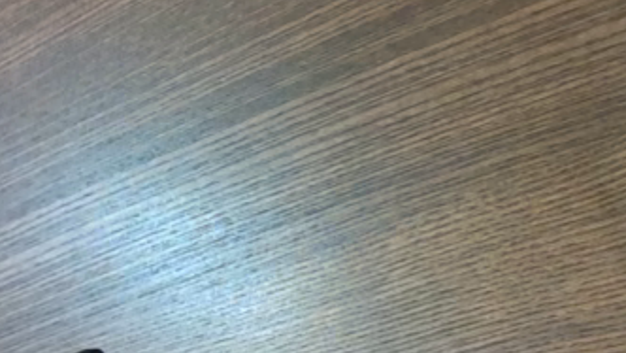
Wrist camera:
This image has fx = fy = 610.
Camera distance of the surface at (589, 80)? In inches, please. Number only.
6.7
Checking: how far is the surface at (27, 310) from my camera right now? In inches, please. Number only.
10.3
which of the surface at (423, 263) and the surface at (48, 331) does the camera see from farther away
surface at (48, 331)
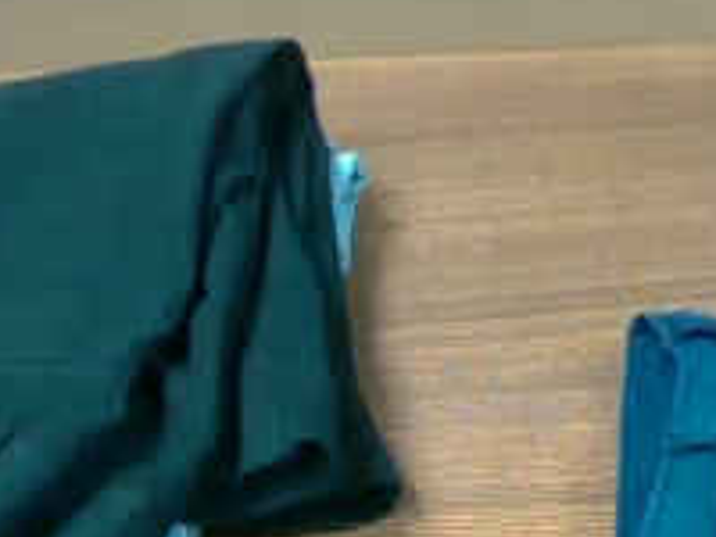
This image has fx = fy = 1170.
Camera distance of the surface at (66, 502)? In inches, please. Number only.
11.1
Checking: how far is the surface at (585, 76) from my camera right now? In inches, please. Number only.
22.7
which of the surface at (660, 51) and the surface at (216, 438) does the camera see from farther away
surface at (660, 51)
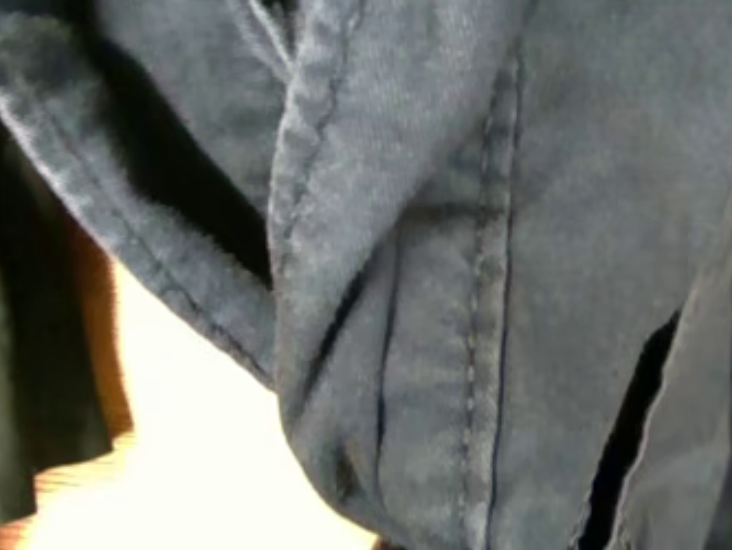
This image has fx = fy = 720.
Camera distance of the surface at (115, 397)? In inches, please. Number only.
10.9
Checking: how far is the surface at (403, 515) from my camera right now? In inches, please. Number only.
3.1
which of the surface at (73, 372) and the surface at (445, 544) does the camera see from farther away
surface at (73, 372)
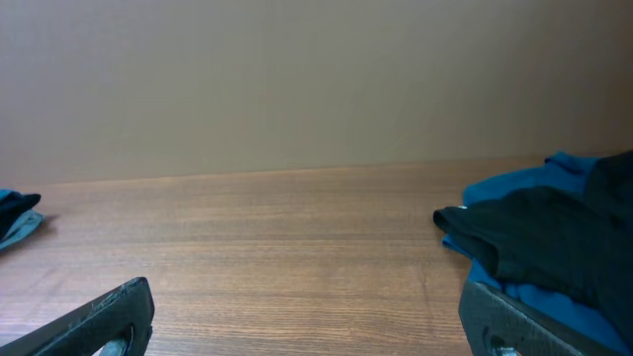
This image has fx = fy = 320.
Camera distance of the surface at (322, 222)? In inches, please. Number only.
18.2
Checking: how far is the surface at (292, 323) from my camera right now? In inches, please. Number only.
12.2
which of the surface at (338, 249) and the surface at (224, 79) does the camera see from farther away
surface at (224, 79)
